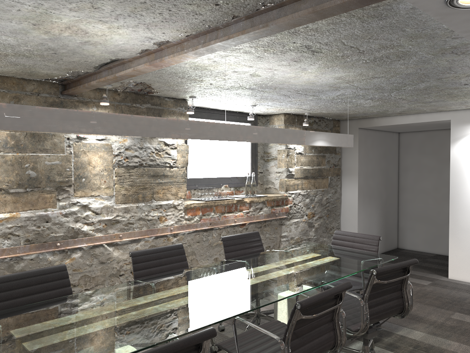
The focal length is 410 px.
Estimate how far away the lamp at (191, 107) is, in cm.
408.0
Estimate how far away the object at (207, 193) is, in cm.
462.4
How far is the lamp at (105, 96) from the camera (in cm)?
345.4
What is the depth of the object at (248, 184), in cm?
501.6
